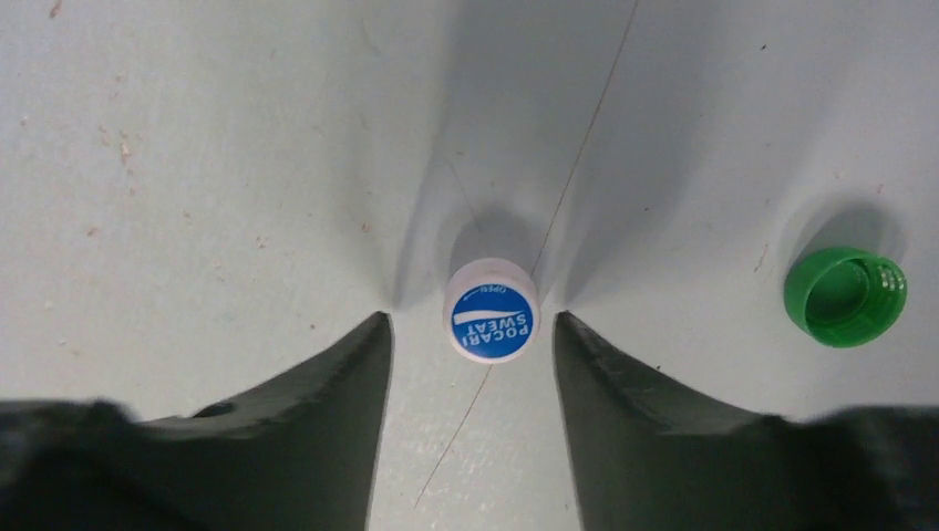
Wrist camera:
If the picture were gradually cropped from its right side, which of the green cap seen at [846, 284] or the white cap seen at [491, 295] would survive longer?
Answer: the white cap
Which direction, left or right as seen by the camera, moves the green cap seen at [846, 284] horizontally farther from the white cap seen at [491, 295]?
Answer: right
